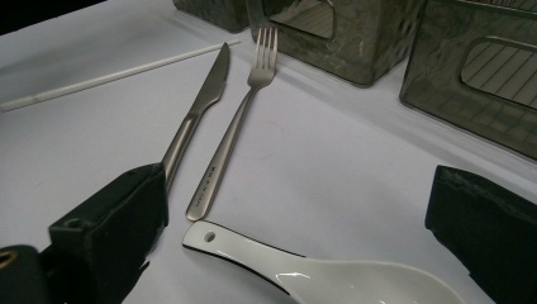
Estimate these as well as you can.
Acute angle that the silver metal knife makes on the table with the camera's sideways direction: 80 degrees
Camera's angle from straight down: 43 degrees
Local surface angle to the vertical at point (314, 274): 72 degrees
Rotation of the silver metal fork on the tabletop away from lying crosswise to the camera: 78 degrees
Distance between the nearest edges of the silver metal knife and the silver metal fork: 0.019 m
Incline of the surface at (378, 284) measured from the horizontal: 16 degrees
